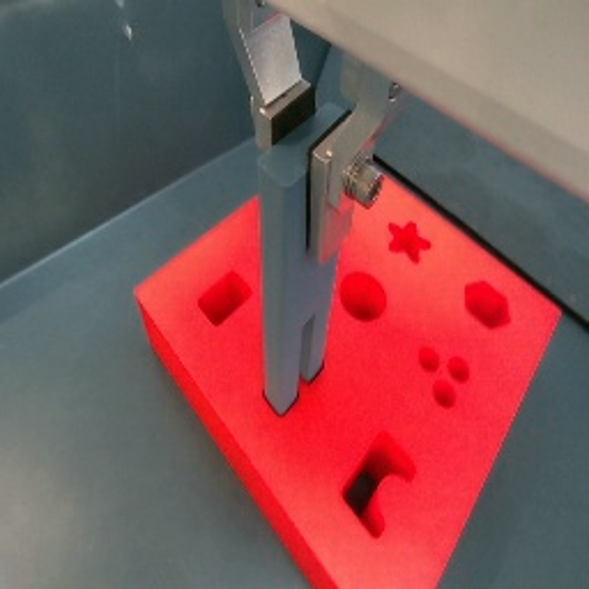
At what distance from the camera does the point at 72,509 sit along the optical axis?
0.23 meters

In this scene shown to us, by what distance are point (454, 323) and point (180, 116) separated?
30.7cm

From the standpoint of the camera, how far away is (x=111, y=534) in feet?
0.73

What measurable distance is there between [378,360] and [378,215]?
4.45 inches

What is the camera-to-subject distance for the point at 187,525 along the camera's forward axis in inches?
8.96

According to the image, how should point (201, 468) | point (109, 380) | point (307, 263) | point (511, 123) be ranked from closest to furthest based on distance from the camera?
1. point (511, 123)
2. point (307, 263)
3. point (201, 468)
4. point (109, 380)

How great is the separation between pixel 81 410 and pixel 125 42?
9.54 inches

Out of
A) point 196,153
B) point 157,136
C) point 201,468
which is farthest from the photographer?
point 196,153

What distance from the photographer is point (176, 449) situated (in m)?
0.25

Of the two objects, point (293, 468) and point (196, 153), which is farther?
point (196, 153)

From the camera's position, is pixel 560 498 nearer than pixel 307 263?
No

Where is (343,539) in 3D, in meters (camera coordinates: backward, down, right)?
(-0.184, 0.095, 0.029)

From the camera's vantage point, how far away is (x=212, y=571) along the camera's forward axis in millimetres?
216

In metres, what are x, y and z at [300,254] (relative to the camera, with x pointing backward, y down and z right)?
(-0.146, -0.012, 0.005)

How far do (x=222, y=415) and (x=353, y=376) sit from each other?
0.09m

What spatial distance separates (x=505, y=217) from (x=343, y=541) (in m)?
0.31

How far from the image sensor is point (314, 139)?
130 mm

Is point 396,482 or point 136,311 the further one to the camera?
point 136,311

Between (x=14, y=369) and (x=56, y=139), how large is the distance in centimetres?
14.9

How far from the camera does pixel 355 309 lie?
0.30 metres

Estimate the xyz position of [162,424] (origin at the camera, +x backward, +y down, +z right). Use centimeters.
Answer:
(-26.0, 7.1, -9.1)

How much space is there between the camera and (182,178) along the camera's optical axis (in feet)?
1.32

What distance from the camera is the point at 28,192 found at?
1.005ft
